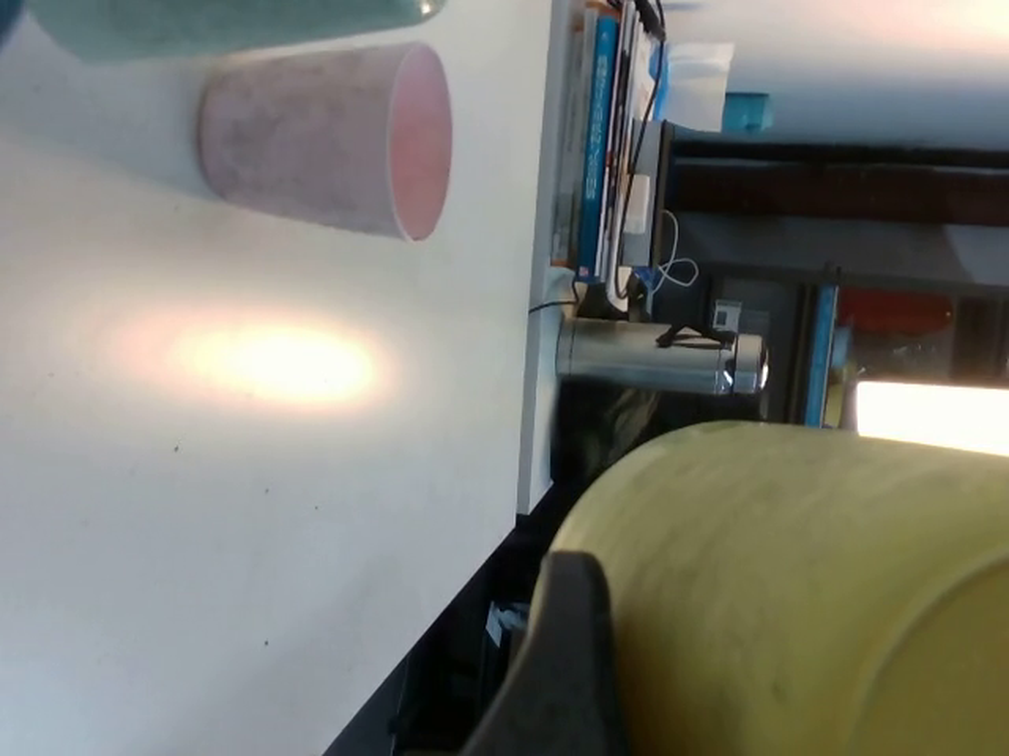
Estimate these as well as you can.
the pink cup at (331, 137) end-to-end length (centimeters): 9
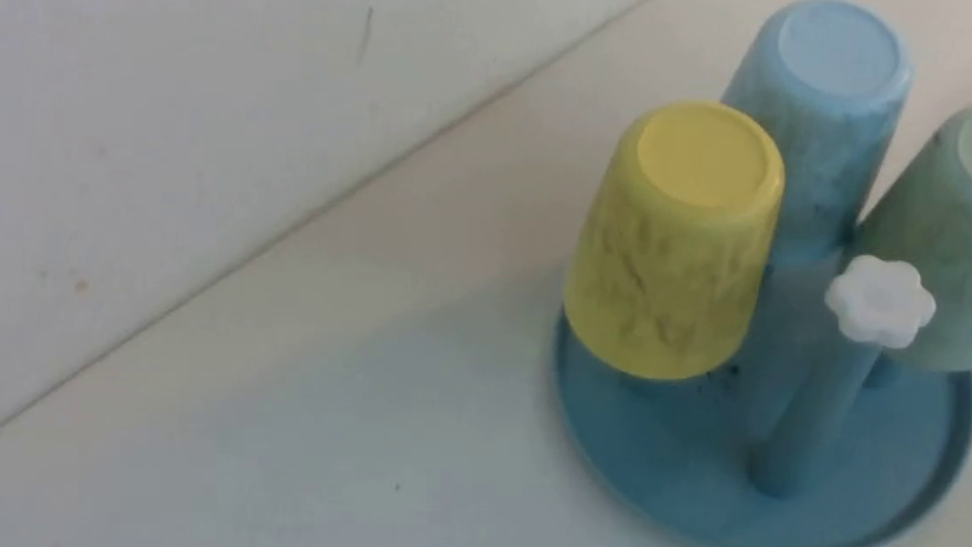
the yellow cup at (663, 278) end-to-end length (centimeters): 10
